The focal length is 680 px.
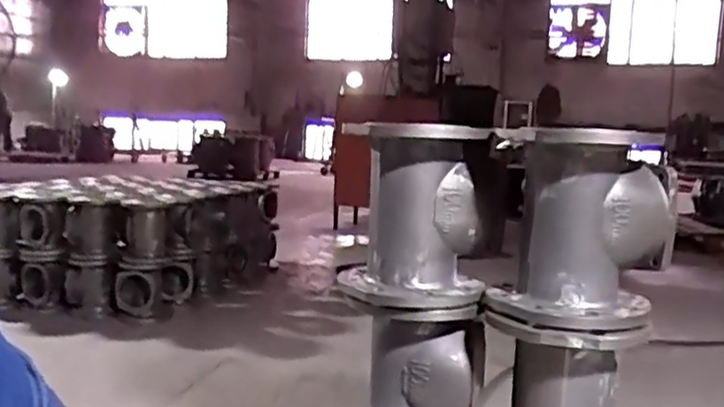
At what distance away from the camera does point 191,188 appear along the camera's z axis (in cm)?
262.9

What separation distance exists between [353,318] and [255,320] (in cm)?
36.9

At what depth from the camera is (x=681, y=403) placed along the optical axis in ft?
5.902

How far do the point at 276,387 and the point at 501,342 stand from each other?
0.720 m

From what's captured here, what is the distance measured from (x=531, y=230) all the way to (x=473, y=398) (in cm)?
24.9

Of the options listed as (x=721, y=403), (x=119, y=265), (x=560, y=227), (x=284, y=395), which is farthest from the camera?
(x=119, y=265)

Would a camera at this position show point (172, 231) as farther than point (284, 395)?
Yes

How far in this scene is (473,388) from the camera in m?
0.960

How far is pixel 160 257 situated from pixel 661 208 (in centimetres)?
195.6

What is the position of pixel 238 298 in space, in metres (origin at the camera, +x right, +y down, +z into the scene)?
(-0.496, 0.382, 2.745)

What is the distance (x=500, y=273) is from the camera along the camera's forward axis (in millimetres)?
1090

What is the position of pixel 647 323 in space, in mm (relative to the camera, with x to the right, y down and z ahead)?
(360, 151, 861)

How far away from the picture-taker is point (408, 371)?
981 mm

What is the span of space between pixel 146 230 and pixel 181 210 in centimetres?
29.8

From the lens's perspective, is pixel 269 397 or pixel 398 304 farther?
pixel 269 397

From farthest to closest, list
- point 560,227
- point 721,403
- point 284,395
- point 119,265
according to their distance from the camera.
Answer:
1. point 119,265
2. point 284,395
3. point 721,403
4. point 560,227

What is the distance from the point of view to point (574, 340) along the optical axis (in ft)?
2.756

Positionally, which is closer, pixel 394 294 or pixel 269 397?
pixel 394 294

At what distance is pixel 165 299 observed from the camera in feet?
8.262

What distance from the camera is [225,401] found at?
2.057 meters

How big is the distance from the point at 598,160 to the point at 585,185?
0.037 metres

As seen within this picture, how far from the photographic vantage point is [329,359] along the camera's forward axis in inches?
78.56

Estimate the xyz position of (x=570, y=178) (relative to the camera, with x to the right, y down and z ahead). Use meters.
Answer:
(0.264, -0.032, 0.867)
